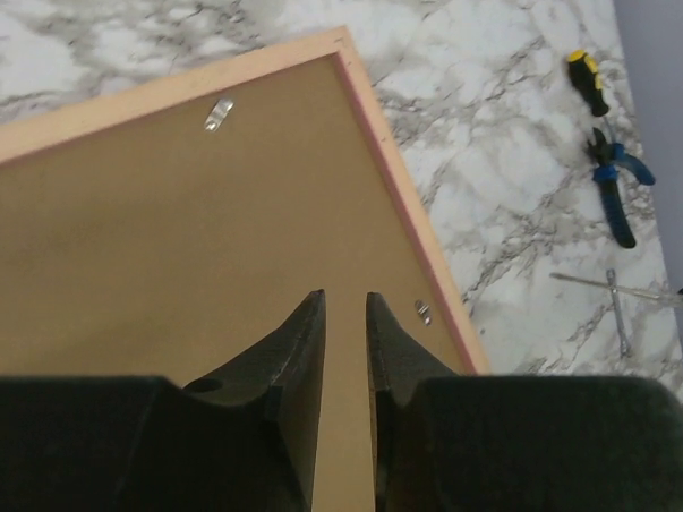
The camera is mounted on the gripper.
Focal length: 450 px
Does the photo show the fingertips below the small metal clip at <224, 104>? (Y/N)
Y

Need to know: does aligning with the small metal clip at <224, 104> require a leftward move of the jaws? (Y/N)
Y

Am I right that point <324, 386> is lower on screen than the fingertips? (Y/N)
Y

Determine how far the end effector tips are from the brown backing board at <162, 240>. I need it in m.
0.140

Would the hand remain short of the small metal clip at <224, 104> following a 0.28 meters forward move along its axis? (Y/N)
N

